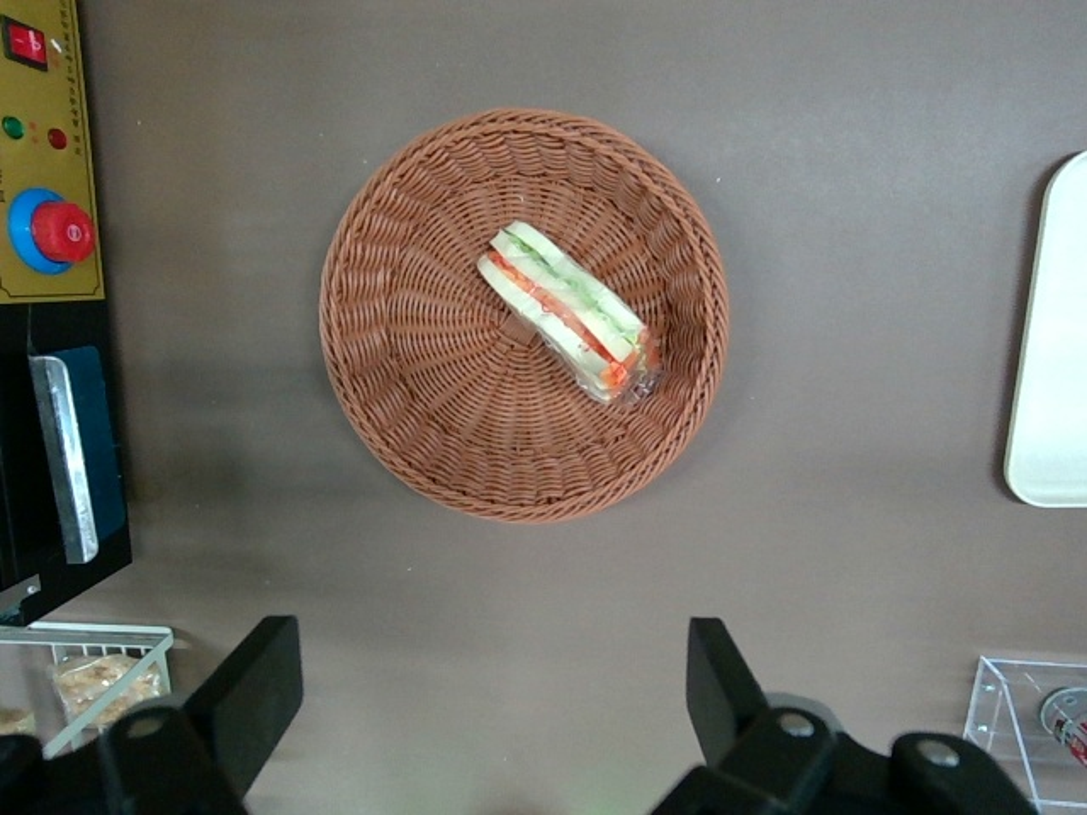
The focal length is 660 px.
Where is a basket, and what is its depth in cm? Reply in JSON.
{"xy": [427, 376], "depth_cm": 52.7}
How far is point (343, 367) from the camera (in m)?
0.492
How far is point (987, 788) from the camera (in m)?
0.089
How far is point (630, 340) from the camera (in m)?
0.397
